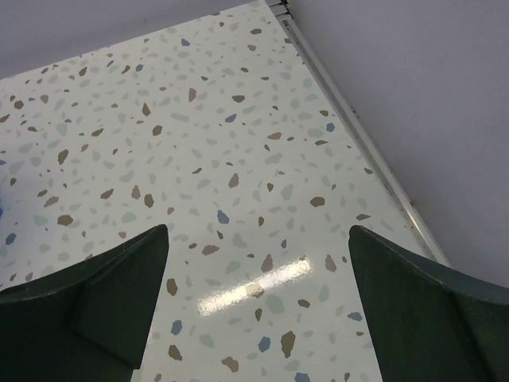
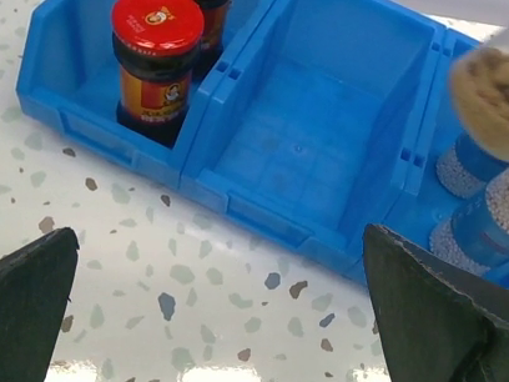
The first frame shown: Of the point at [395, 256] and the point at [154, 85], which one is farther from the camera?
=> the point at [154, 85]
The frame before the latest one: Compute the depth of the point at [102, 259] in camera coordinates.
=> 10.1 cm
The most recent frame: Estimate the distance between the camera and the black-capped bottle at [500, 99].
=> 24.1 cm
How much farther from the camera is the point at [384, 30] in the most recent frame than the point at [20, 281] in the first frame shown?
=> 8.7 cm
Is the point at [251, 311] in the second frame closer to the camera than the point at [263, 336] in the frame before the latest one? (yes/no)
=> no
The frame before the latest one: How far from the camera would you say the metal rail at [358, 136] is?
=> 44.7 cm
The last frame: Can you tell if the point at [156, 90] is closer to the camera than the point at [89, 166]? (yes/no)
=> yes
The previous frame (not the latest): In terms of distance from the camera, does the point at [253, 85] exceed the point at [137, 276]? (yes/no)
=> yes
